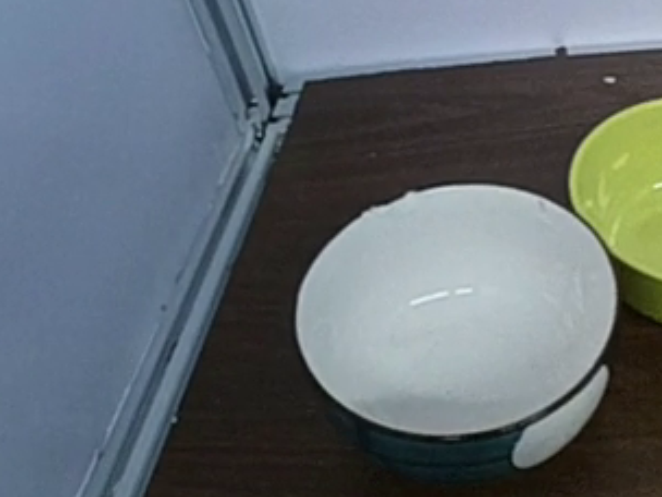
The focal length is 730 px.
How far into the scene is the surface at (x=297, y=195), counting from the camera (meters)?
0.408 meters.
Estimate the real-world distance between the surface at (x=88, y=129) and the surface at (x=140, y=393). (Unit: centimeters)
14.2 centimeters.
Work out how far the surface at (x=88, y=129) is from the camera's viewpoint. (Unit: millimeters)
363 millimeters.
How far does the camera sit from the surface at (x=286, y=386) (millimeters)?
315 millimeters.
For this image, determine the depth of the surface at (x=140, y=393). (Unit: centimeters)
37.6 centimeters.
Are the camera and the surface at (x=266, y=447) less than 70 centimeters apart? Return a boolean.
True
